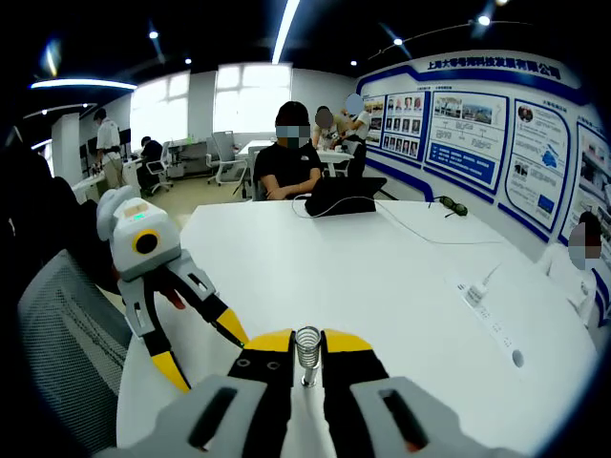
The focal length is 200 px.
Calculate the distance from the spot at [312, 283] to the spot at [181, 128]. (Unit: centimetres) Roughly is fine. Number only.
484
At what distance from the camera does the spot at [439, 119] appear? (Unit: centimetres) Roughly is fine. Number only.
184
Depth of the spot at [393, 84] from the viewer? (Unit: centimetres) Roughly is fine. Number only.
250
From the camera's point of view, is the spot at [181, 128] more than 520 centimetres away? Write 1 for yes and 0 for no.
0
